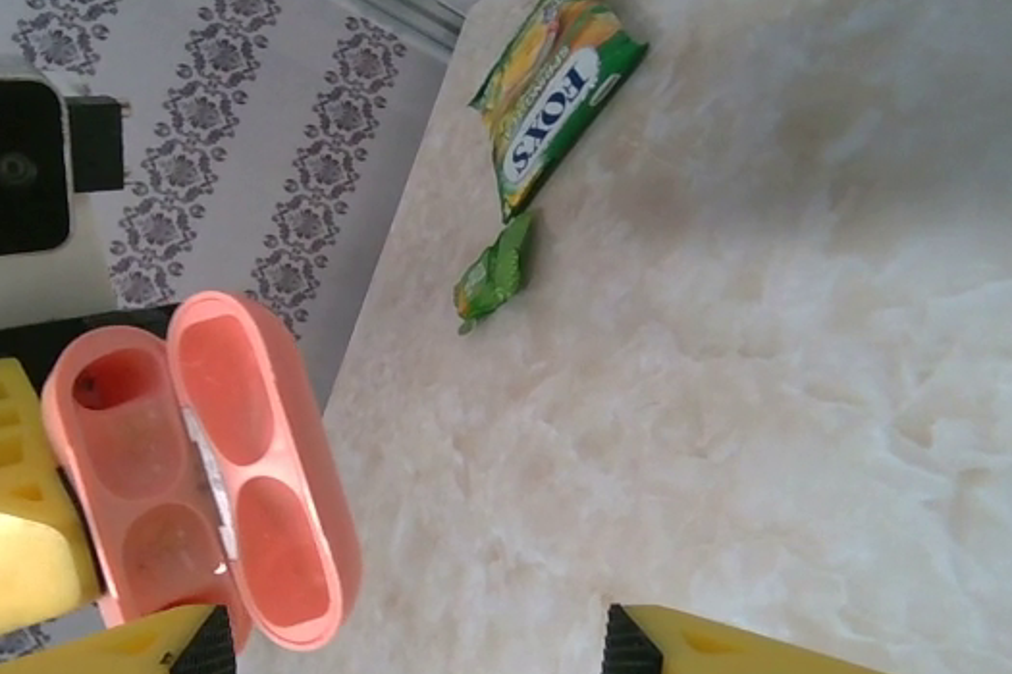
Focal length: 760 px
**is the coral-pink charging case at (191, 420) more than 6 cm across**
No

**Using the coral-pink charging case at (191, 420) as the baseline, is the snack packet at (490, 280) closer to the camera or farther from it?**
Farther

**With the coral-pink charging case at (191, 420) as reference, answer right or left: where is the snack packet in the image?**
Right

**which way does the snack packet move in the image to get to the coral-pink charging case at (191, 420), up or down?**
Down

